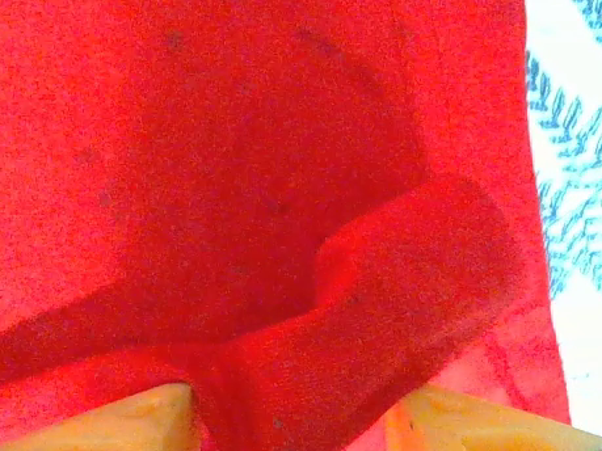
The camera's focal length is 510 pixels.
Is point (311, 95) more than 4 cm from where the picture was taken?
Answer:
yes
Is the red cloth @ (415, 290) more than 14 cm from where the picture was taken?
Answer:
no
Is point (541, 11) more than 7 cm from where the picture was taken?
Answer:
yes
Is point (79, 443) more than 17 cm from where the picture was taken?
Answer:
no
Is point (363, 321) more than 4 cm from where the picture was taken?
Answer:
yes
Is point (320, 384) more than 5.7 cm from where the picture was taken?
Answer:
yes
